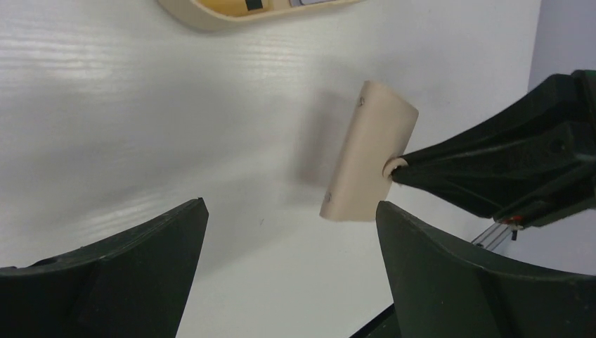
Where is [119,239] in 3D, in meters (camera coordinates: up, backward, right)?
(-0.021, -0.093, -0.056)

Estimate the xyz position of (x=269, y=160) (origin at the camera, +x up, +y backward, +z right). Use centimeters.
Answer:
(1.0, -25.1, -2.7)

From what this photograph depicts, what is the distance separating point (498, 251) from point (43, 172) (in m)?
0.837

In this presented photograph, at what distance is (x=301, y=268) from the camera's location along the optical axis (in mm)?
299

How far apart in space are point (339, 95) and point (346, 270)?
0.634 feet

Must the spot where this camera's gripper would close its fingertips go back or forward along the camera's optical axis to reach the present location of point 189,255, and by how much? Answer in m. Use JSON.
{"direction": "back", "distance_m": 0.023}

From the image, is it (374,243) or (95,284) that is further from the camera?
(374,243)

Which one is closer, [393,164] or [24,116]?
[24,116]

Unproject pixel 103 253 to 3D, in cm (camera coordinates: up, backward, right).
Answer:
(-2.2, -8.1, -5.3)

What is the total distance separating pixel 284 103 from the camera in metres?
0.250

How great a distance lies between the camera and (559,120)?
175mm

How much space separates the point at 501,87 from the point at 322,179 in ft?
1.443

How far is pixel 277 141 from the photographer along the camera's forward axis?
0.826 feet

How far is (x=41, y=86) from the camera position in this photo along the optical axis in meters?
0.153

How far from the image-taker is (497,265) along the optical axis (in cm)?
7.2

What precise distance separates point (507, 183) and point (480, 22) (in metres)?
0.347

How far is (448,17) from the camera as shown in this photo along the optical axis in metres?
0.381

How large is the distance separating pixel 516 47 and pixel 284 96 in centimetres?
52.8

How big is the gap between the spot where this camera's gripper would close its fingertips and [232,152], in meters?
0.097

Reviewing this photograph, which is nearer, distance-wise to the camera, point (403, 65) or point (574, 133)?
point (574, 133)

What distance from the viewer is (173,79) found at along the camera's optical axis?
0.192 m

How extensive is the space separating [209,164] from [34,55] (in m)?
0.108

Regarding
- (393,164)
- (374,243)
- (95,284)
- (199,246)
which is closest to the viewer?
(95,284)

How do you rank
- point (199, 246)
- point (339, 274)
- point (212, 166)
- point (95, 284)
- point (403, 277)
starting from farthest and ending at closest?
1. point (339, 274)
2. point (212, 166)
3. point (199, 246)
4. point (403, 277)
5. point (95, 284)

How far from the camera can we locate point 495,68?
503 mm

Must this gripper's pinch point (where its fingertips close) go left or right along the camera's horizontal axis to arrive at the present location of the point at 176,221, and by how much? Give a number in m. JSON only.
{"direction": "left", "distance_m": 0.043}

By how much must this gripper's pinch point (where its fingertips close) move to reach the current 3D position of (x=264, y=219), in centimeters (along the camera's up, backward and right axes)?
(-2.3, -10.9, -2.7)
